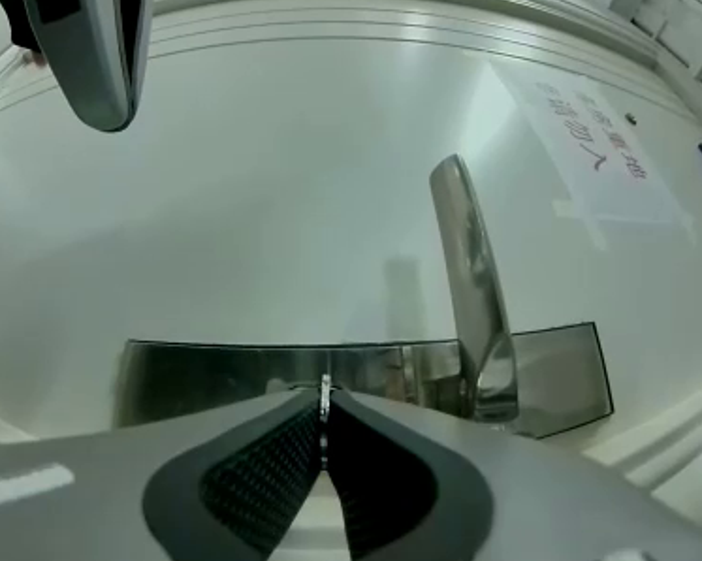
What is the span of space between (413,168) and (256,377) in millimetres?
202

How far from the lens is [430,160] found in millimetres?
237

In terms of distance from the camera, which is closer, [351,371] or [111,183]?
[351,371]

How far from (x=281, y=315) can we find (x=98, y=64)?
16.1cm

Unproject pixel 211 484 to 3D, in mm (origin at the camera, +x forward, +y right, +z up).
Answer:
(50, -29, -44)

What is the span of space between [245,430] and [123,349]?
0.15 m

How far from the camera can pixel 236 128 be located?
244 millimetres

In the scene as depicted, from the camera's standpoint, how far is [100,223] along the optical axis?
195 mm

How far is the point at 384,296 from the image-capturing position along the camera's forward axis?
18.6 cm

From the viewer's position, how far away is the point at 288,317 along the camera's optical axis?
6.95 inches

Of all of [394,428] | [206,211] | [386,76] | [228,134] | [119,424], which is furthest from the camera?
[386,76]

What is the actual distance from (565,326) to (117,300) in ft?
1.07

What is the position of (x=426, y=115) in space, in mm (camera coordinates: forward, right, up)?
(264, 81, 171)

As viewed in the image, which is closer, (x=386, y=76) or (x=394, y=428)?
(x=394, y=428)

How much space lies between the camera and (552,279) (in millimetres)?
197

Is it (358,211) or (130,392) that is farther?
(358,211)

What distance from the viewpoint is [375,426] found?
0.255 ft

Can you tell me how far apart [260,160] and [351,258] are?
123mm

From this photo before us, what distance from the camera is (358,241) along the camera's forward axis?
0.20m

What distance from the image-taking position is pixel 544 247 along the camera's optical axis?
0.683 ft

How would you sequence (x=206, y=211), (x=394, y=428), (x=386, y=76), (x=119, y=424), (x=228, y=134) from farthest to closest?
(x=386, y=76)
(x=228, y=134)
(x=206, y=211)
(x=119, y=424)
(x=394, y=428)

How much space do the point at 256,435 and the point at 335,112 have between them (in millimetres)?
286

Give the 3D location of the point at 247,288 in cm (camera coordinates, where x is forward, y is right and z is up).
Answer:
(18.2, -6.9, -0.6)
